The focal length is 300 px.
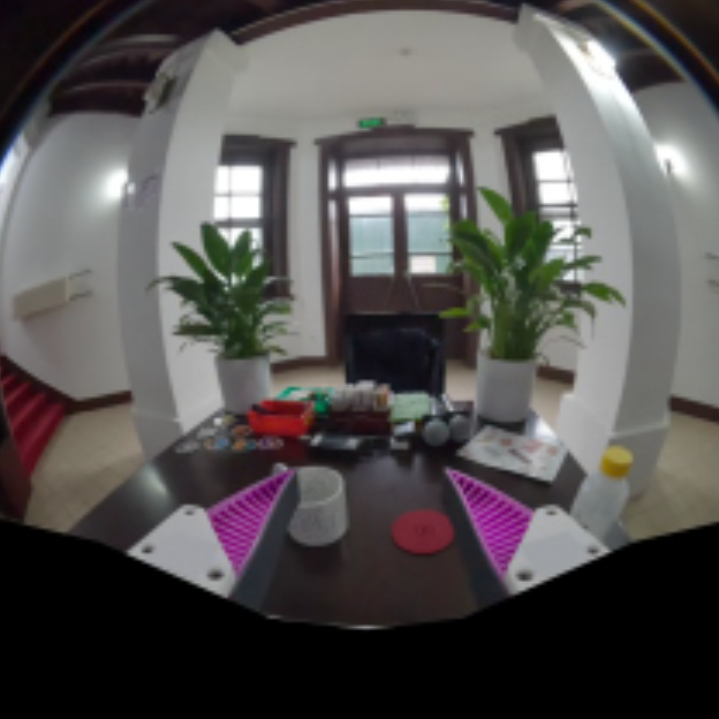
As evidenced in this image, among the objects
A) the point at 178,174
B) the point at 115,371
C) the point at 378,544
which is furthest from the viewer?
the point at 115,371

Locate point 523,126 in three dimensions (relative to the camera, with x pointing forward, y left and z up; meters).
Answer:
(2.378, -1.975, 2.834)

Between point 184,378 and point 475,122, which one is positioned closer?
point 184,378

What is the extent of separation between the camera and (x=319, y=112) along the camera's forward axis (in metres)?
2.692

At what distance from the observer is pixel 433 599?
22.9cm

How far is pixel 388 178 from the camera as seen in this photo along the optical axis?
337.4cm

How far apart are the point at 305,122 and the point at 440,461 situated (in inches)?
158.91

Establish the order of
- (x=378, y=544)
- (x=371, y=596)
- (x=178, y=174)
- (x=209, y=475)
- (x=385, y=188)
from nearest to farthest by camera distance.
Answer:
(x=371, y=596), (x=378, y=544), (x=209, y=475), (x=178, y=174), (x=385, y=188)

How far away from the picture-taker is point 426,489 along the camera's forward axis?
0.422m

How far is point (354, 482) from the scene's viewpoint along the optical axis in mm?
458

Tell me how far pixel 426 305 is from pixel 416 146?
2166mm

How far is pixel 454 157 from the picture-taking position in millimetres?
3166

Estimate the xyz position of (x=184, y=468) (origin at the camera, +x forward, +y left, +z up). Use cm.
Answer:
(47.4, 33.0, -20.6)

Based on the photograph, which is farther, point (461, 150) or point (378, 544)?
point (461, 150)

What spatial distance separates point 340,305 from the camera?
398.7 centimetres

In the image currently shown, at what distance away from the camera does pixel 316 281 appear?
11.749 ft

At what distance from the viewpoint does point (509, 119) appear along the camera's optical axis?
2.599m

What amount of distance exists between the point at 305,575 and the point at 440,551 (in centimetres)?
16.1

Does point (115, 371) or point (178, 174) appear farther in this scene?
point (115, 371)

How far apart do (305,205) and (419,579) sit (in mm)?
3703

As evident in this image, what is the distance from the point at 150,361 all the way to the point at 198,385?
0.272 metres

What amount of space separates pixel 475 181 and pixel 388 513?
12.355 ft

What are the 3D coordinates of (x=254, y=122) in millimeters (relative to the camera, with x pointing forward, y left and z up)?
(2546, 1264, 2767)
